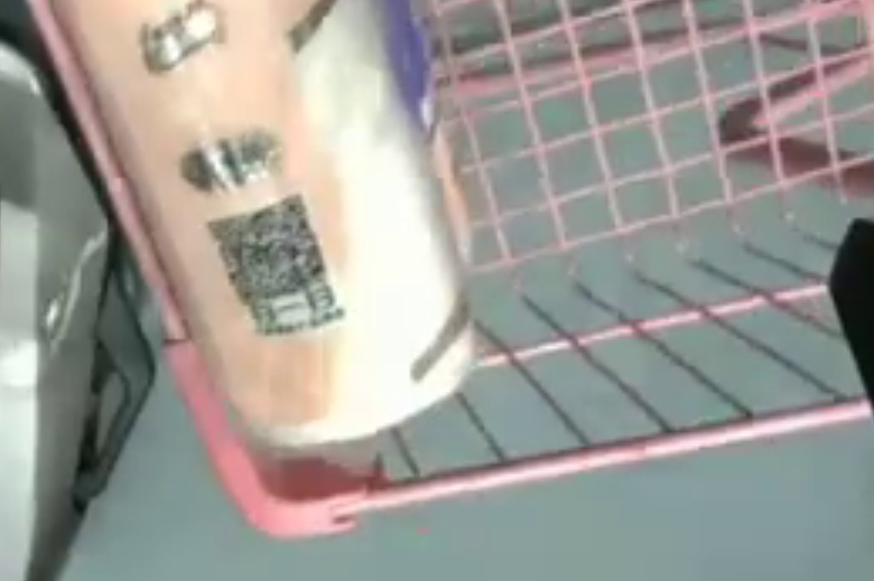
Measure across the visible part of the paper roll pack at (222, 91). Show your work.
True size ≈ 8.3 cm
Edge pixels: (108, 128), (393, 37)
Apparent size = √((393 − 108)² + (128 − 37)²) = 299 px
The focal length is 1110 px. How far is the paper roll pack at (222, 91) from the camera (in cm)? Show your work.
Depth = focal length × true size ÷ apparent size = 1110 × 8.3 ÷ 299 = 30.8 cm
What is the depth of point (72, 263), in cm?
89.9
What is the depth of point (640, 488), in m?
1.203
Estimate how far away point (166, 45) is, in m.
0.282
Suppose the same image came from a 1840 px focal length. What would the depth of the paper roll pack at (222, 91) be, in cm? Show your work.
Depth = focal length × true size ÷ apparent size = 1840 × 8.3 ÷ 299 = 51.1 cm
